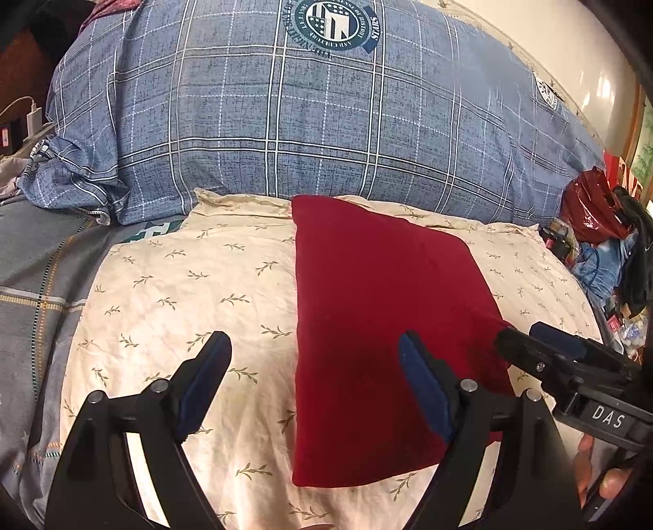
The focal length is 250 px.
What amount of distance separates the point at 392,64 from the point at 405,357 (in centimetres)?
41.7

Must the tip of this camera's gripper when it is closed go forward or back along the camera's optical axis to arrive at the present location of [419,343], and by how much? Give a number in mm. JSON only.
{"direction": "back", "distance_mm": 34}

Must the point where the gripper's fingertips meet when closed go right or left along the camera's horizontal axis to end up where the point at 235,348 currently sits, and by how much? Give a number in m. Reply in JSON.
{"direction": "left", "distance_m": 0.065}

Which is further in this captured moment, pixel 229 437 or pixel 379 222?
pixel 379 222

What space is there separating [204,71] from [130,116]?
0.136 metres

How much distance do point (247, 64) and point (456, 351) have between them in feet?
1.369

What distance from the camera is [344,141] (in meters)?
0.335

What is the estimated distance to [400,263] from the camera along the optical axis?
202 millimetres

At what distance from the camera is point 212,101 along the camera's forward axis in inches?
11.00

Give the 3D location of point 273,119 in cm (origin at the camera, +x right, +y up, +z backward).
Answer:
(-5.7, 20.8, -30.6)

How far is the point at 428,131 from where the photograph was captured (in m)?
0.342

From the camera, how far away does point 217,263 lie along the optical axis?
25.5 centimetres

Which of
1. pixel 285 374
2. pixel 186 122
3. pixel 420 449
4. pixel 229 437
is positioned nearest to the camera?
pixel 420 449

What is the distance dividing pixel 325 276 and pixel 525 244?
1.634ft

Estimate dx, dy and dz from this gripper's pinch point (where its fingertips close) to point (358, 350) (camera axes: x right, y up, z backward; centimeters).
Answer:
(2.8, -1.7, -2.0)

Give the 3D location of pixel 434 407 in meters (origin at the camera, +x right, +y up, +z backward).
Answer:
(0.041, -0.048, -0.069)

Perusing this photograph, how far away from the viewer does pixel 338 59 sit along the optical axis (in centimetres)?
28.0

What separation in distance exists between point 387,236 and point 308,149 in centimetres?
19.4

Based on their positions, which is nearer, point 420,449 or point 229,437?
point 420,449

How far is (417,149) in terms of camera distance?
35.3cm

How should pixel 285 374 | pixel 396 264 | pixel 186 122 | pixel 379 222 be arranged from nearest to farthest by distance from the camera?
pixel 285 374 → pixel 396 264 → pixel 379 222 → pixel 186 122

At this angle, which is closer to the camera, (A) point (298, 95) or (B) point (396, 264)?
(B) point (396, 264)

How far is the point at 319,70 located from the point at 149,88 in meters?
0.263

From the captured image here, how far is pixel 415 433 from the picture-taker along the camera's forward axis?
4.29 inches

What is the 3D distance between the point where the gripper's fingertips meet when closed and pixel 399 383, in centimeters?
6.2

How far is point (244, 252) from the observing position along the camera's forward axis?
0.269 metres

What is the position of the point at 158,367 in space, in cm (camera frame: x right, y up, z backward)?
(-12.9, -8.2, -16.6)
